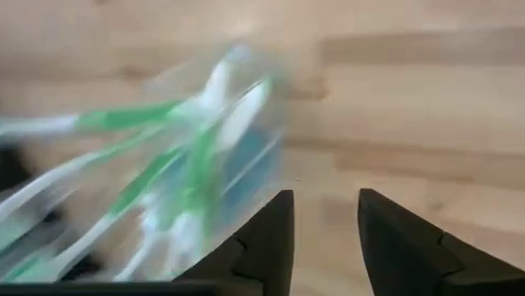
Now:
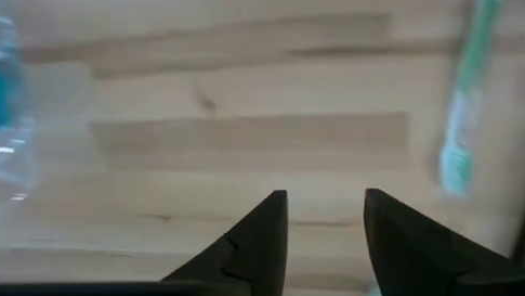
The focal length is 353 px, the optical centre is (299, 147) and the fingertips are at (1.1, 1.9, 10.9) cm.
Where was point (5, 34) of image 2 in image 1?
[281, 129]
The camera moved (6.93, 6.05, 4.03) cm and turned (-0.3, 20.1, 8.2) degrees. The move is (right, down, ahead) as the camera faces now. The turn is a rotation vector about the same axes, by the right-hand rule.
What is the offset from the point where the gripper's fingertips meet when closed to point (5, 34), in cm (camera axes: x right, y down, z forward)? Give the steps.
Same point in image 1: (281, 129)
Lens distortion: small
With the camera's turn undone = (281, 129) rotated by (0.3, -20.1, -8.2) degrees = (147, 138)
Disparity in x = 147 − 5 = 142 px
Pixels from centre = 147 − 299 = -152 px
Depth = (focal length × move right − pixels from centre × move ahead) / disparity = (353 × 6.93 − (-152) × 4.03) / 142 = (2446.29 − (-612.56)) / 142 = 3058.85 / 142 = 21.5 cm
Right of the camera ≈ -18.1 cm
Down from the camera ≈ -7.0 cm
Offset = (right, down, depth) − fingertips = (-18.1, -7.0, 21.5) − (1.1, 1.9, 10.9) = (-19.2, -8.9, 10.6) cm
Would the fingertips close on that exact spot? no
